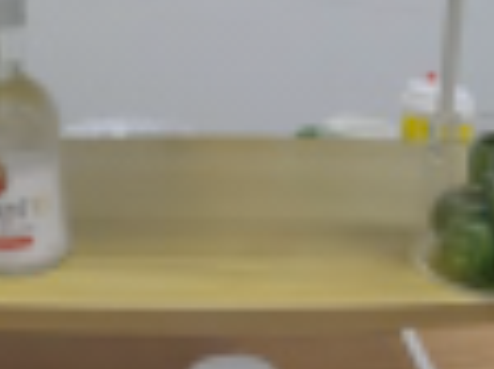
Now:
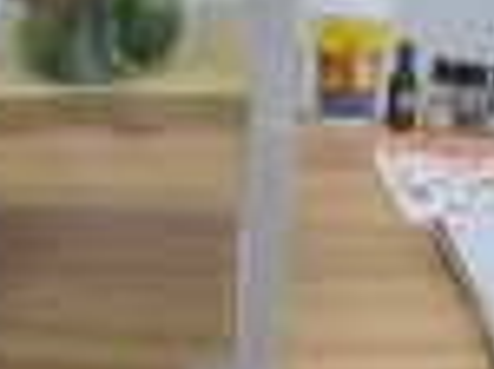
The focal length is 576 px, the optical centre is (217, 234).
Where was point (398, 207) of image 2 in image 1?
out of view
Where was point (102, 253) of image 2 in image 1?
[290, 359]
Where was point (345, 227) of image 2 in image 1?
hidden
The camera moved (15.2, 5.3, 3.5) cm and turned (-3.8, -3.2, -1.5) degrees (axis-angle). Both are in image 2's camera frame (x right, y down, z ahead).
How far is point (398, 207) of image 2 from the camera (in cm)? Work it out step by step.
In image 1: out of view, so can't triangulate
Estimated depth: about 44.7 cm
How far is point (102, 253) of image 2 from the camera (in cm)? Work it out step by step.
In image 1: (290, 359)
Lens distortion: small
Without the rotation = (290, 359) rotated by (3.8, 3.2, 1.5) degrees = (319, 323)
Disparity in x = 319 - 102 = 217 px
Pixels from centre = 319 - 217 = 102 px
Depth = (focal length * move right - pixels from centre * move ahead) / disparity = (576 * 15.2 - 102 * 3.5) / 217 = (8755.2 - 357) / 217 = 8398.2 / 217 = 38.7 cm
